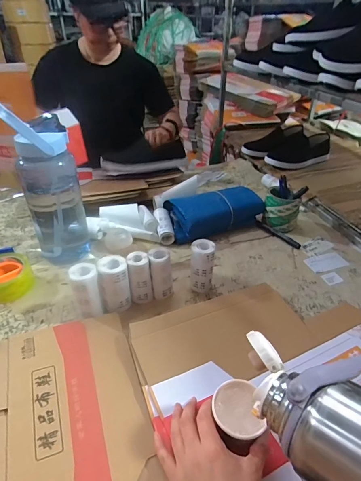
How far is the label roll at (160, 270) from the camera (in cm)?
58.6
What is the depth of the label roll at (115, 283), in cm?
56.6
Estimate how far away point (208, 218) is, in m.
0.77
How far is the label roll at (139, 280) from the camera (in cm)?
57.7
